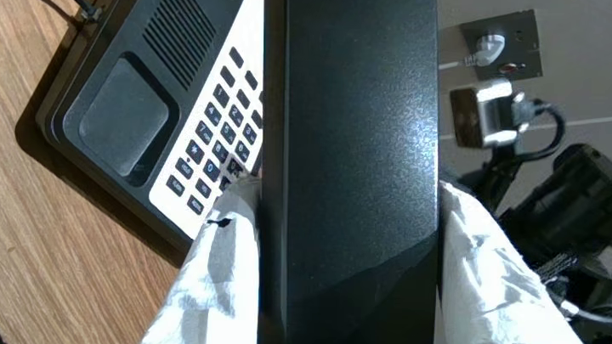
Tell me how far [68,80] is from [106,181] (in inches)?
2.15

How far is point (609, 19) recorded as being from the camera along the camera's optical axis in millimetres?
703

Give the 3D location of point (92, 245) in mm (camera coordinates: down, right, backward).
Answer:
(44, -125, -320)

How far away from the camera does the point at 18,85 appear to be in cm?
28.1

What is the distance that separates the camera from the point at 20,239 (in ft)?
0.931

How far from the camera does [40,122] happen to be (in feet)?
0.906

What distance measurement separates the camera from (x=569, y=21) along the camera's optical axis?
28.09 inches

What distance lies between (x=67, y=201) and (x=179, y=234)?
0.069 metres

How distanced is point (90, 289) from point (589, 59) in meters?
0.733

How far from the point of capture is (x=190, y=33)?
349 millimetres

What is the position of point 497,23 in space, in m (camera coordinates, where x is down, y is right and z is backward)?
(-0.182, 0.237, -0.710)

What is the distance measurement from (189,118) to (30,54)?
96 mm

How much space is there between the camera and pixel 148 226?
34.9cm

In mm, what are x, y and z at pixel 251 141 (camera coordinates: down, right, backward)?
(-21, -39, -401)

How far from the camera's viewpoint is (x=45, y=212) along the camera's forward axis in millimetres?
294

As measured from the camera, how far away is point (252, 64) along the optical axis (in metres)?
0.403

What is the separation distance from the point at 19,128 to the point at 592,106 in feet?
2.877

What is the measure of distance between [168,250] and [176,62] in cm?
12.4
